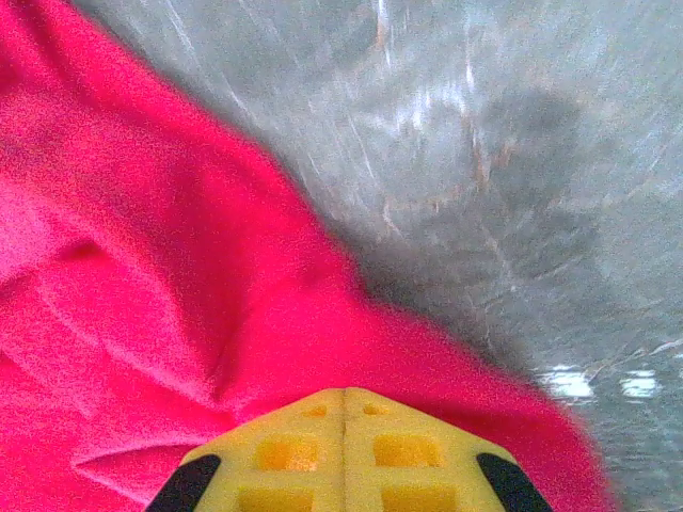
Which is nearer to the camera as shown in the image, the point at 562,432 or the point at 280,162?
the point at 562,432

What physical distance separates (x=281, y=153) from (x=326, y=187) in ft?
0.063

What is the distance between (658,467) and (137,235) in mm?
172

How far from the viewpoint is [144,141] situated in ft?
0.468

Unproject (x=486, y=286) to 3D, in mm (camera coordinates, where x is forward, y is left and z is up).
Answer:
(125, -42, -10)

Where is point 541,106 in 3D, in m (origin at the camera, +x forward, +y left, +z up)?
(0.108, -0.051, 0.038)

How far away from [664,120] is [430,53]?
6.0 cm

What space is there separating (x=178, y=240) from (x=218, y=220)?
14 mm

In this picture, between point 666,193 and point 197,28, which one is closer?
point 666,193

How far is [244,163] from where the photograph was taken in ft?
0.462

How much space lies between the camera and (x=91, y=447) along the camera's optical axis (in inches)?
5.70

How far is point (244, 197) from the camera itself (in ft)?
0.465

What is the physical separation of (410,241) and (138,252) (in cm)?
8.5

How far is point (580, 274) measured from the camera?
11.5cm

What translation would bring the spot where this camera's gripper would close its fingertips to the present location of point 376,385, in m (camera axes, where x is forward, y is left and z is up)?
(0.021, -0.008, -0.001)

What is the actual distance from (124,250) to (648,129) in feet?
0.491

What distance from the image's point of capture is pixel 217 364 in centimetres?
13.2

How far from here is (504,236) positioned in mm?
119

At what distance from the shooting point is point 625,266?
0.361 ft

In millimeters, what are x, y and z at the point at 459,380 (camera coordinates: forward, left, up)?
(115, -31, -35)

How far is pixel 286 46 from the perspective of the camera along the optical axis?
0.418 ft

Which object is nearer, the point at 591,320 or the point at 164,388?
the point at 591,320

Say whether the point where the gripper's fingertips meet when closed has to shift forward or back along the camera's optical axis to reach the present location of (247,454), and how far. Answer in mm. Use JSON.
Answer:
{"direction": "back", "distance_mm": 28}

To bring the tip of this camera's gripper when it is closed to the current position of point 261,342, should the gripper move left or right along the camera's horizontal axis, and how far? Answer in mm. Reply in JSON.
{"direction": "left", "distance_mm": 27}

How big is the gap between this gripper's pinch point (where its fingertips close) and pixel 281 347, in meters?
0.041
